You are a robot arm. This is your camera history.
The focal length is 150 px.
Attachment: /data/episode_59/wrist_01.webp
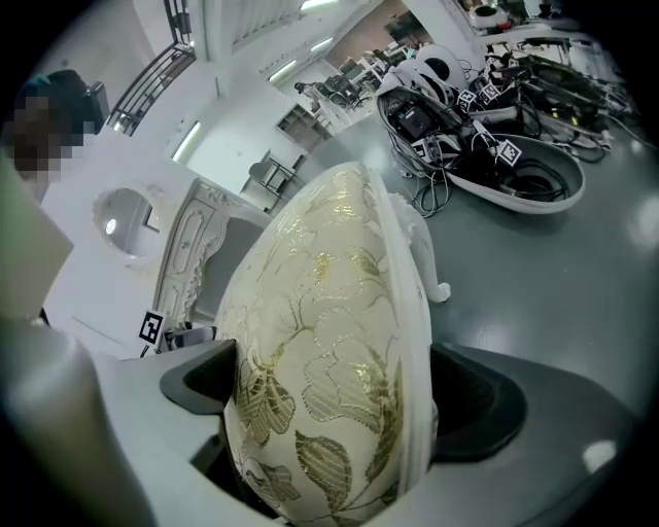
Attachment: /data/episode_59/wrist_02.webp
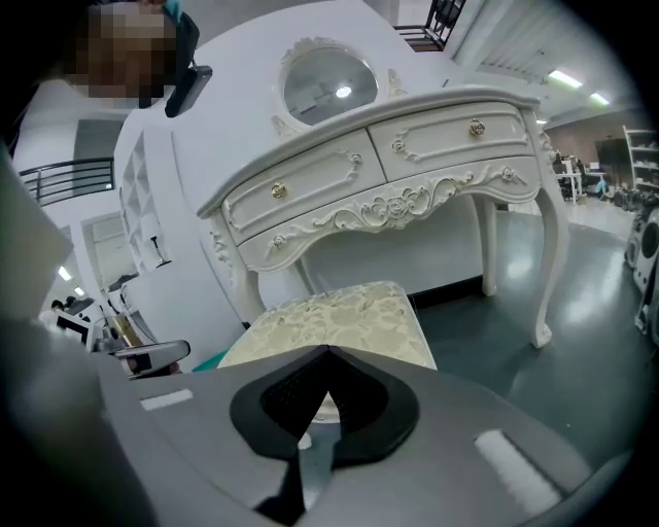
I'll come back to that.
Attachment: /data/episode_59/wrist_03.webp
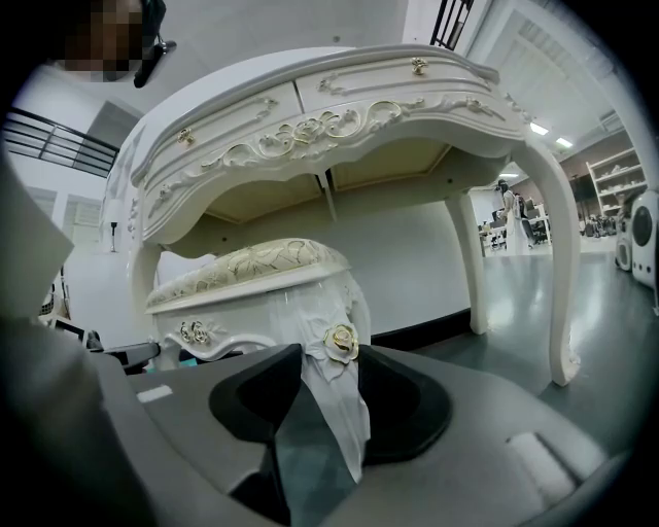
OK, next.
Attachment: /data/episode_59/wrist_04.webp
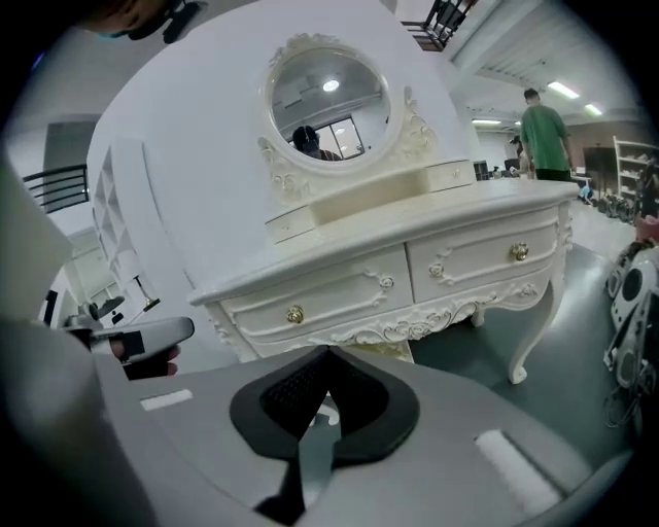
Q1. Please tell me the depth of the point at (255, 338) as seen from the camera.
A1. 29 centimeters

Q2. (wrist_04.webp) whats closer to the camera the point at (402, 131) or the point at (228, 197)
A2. the point at (402, 131)

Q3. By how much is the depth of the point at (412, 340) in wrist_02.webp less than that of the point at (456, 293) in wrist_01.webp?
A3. 20 centimeters

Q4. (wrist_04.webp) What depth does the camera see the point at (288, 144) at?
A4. 46 centimeters

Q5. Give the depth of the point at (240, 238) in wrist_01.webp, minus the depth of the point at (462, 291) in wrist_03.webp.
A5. 16 centimeters

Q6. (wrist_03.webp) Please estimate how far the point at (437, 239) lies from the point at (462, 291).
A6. 24 centimeters

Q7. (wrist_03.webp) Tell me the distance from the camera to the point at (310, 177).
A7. 34 centimeters

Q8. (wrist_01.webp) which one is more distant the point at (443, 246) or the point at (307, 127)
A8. the point at (307, 127)

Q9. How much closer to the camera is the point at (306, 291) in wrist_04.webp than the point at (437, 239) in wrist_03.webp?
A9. 26 centimeters

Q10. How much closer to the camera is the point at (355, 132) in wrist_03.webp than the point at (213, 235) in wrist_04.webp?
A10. 52 centimeters

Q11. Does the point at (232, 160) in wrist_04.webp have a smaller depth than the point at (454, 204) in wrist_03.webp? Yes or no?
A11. no

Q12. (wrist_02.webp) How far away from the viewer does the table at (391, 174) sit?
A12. 25 centimeters

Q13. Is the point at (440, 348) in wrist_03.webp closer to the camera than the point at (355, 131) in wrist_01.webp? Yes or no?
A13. yes

